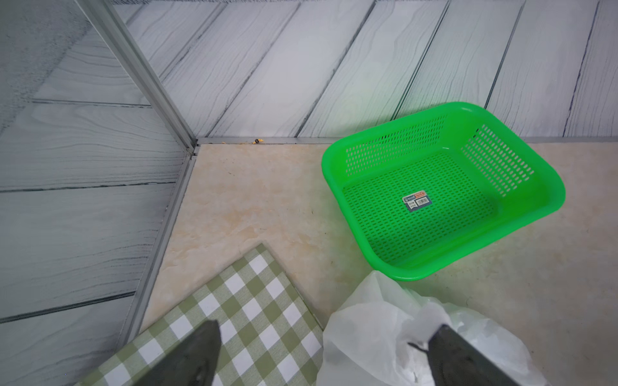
Q1. Is the small rectangular sticker found on the right side of the jaws from the camera's view?
A1. Yes

Q2. how far forward must the claw go to be level with the small rectangular sticker
Reply in plain English.
A2. Roughly 338 mm.

